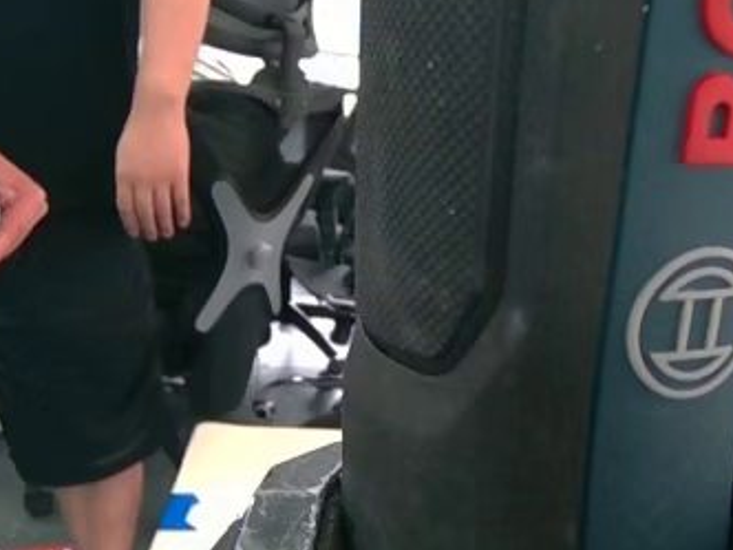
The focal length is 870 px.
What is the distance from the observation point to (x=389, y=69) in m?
0.063

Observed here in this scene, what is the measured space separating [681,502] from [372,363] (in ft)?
0.085

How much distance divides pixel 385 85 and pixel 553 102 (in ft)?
0.044

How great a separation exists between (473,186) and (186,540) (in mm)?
484

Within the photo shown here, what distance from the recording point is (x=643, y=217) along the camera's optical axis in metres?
0.056

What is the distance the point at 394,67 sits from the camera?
6.3cm

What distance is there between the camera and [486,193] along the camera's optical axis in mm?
58

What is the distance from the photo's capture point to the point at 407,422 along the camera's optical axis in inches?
2.56

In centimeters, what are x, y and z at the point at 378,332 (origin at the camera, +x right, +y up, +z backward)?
(0.1, -0.4, -6.7)

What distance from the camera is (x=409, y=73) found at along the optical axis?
61mm

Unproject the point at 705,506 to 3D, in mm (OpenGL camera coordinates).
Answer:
(26, -18, -63)

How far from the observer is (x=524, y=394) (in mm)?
59

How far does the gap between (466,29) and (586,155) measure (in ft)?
0.037

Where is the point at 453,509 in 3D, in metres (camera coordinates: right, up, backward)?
(0.007, -0.018, -0.064)

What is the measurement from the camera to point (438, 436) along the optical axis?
63 mm

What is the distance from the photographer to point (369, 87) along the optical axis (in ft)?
0.217

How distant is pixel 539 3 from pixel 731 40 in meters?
0.013
